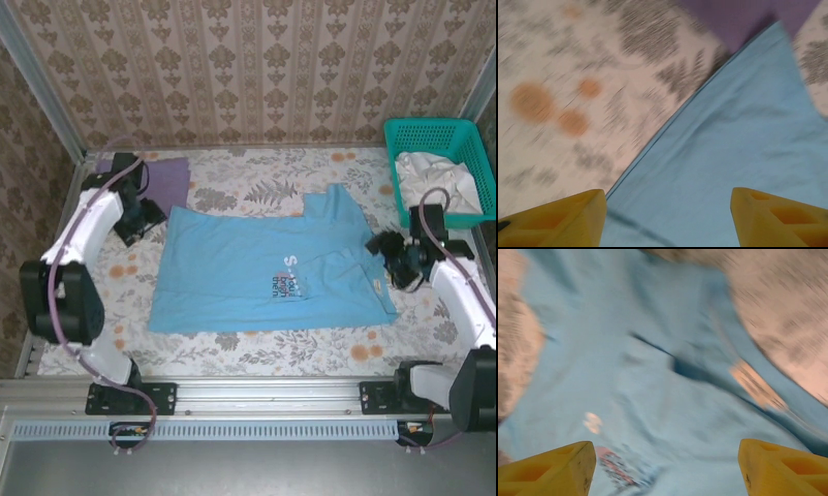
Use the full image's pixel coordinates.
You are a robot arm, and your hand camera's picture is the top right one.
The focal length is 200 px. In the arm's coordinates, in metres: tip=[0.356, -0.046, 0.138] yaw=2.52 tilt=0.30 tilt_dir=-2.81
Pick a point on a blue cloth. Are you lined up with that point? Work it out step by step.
Blue cloth: at (729, 148)
Spot straight below the gripper: (647, 132)
Offset right in the picture ≈ 0.093 m
Offset up in the picture ≈ -0.025 m
Picture right, in the arm's axes = (cos(yaw), sin(yaw)) = (cos(2.52), sin(2.52)) = (-0.813, 0.582)
Picture up, in the arm's axes = (-sin(yaw), cos(yaw)) = (-0.582, -0.813)
Move = offset right * picture right + offset up * picture up = 0.093 * (-0.813, 0.582) + (-0.025) * (-0.582, -0.813) = (-0.061, 0.074) m
Goal = tip + move = (0.356, -0.046) + (-0.061, 0.074) = (0.295, 0.028) m
Length of the move = sqrt((-0.061)^2 + 0.074^2) = 0.096 m
Lined up (within 0.02 m)? 0.096 >= 0.02, so no
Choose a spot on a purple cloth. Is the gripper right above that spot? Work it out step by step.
Purple cloth: at (745, 20)
Spot straight below the gripper: (647, 132)
Offset right in the picture ≈ 0.090 m
Offset up in the picture ≈ 0.105 m
Picture right, in the arm's axes = (cos(yaw), sin(yaw)) = (cos(2.52), sin(2.52)) = (-0.813, 0.582)
Picture up, in the arm's axes = (-sin(yaw), cos(yaw)) = (-0.582, -0.813)
Move = offset right * picture right + offset up * picture up = 0.090 * (-0.813, 0.582) + 0.105 * (-0.582, -0.813) = (-0.134, -0.033) m
Goal = tip + move = (0.356, -0.046) + (-0.134, -0.033) = (0.222, -0.079) m
Length of the move = sqrt((-0.134)^2 + (-0.033)^2) = 0.138 m
Lined up (within 0.02 m)? 0.138 >= 0.02, so no
